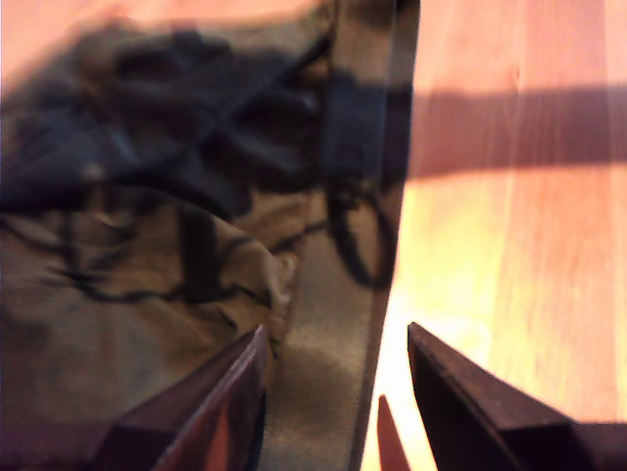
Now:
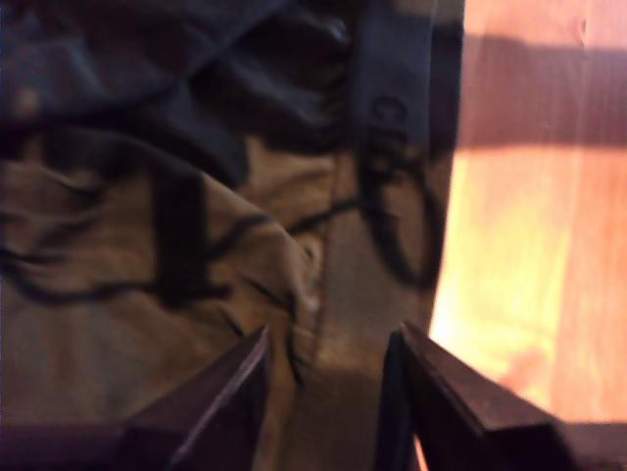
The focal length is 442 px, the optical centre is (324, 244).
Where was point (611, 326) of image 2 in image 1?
[541, 310]
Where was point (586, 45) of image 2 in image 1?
[520, 87]
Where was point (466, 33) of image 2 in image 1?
[416, 90]
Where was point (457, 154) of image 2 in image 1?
[407, 183]
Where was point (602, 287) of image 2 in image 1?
[533, 278]
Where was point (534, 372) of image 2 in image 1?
[472, 349]
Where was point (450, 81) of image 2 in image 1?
[400, 129]
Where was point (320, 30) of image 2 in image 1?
[296, 102]
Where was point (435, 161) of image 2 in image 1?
[387, 190]
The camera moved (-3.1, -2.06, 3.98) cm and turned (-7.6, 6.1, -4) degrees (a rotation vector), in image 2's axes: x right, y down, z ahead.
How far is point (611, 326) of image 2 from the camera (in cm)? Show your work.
Same point in image 1: (541, 310)
Lens distortion: small
Corrected for the turn = (541, 310) rotated by (7.6, -6.1, 4) degrees = (480, 262)
Parallax in x = 480 - 611 = -131 px
Pixels from centre = 480 - 324 = 156 px
Depth = (focal length * move right - pixels from centre * move ahead) / parallax = (442 * (-3.1) - 156 * 3.98) / (-131) = (-1370.2 - 620.88) / (-131) = -1991.08 / (-131) = 15.2 cm
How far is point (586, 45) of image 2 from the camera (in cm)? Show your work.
Same point in image 1: (520, 87)
Lens distortion: small
Corrected for the turn = (520, 87) rotated by (7.6, -6.1, 4) degrees = (487, 39)
Parallax in x = 487 - 586 = -99 px
Pixels from centre = 487 - 324 = 163 px
Depth = (focal length * move right - pixels from centre * move ahead) / parallax = (442 * (-3.1) - 163 * 3.98) / (-99) = (-1370.2 - 648.74) / (-99) = -2018.94 / (-99) = 20.4 cm
